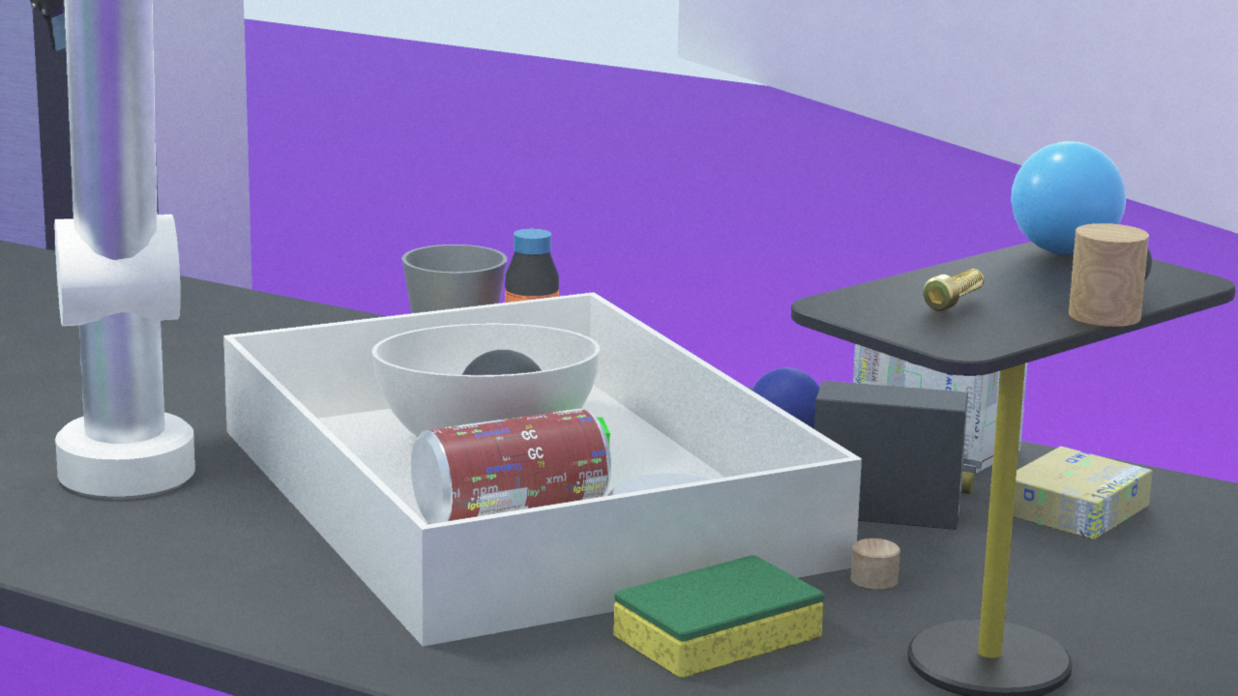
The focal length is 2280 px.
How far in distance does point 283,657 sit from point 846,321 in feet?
1.282

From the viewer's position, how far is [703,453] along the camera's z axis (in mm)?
1646

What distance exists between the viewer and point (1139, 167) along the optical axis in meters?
5.351

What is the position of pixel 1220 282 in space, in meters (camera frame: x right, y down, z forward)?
(0.344, -0.037, 1.305)

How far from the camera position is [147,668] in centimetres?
137.9

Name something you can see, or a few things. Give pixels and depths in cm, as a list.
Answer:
- cylinder (875,564): 143.9 cm
- bowl (482,392): 157.0 cm

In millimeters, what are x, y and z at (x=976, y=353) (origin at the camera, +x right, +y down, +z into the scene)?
(183, 3, 1170)

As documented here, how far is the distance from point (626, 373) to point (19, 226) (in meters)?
1.960

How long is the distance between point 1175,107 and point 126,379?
13.286 ft

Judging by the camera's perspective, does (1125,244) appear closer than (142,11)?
Yes

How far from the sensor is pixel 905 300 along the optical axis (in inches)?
49.55

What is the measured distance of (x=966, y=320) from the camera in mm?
1225

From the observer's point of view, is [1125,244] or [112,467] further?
[112,467]

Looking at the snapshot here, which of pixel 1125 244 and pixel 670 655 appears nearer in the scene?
pixel 1125 244

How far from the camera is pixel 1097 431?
384.6 centimetres

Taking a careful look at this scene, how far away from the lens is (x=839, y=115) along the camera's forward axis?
6.224 metres

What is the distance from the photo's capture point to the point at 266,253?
4781mm

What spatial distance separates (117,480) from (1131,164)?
163.58 inches
